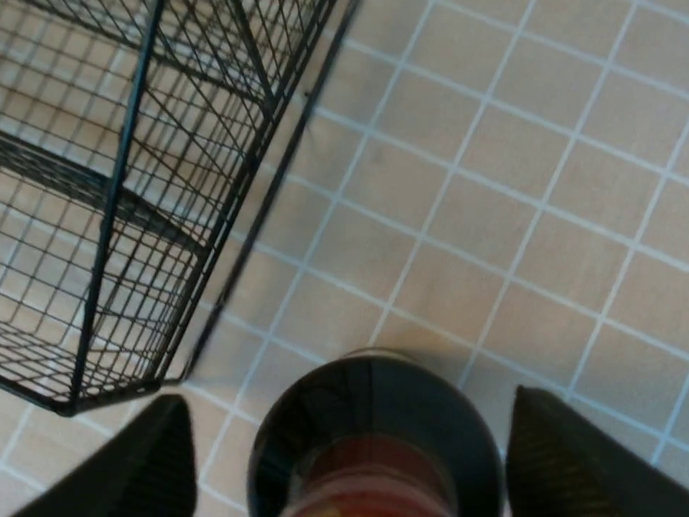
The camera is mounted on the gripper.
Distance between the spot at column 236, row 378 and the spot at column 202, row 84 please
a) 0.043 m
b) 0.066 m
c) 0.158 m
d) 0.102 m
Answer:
c)
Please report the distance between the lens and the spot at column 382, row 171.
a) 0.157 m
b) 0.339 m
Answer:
b)
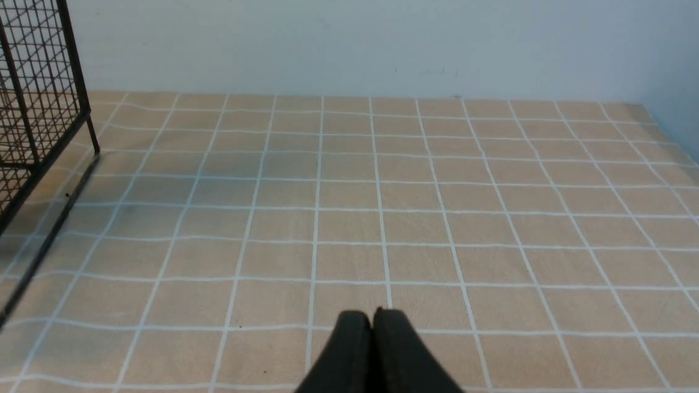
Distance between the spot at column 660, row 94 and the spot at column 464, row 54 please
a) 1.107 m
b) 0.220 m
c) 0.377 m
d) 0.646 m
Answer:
b)
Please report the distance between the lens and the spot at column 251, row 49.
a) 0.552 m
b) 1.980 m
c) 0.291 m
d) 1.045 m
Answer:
a)
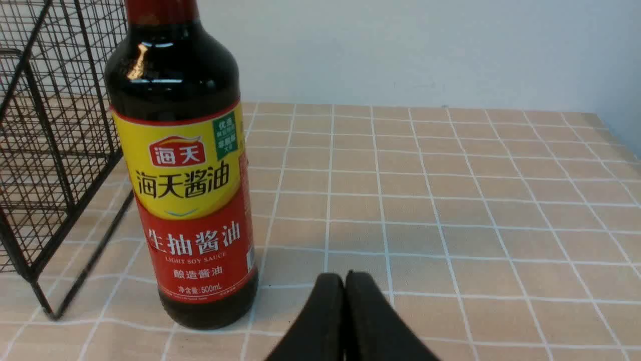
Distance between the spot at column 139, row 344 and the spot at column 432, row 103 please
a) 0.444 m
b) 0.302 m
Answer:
a)
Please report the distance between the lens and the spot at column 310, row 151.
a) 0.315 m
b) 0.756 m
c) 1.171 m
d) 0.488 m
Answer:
d)
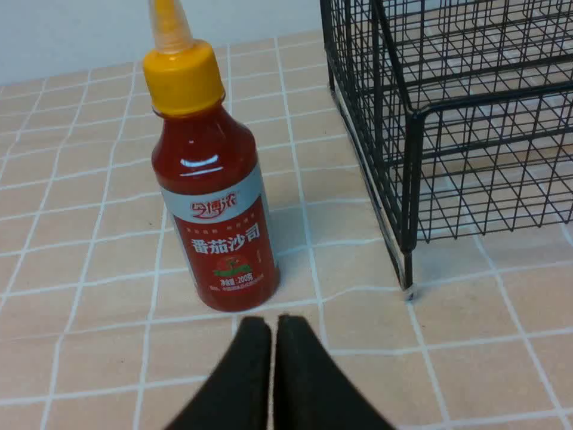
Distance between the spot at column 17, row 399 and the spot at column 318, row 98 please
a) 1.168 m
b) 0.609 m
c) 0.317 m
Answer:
c)
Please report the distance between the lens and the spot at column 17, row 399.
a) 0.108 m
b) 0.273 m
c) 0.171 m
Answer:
b)
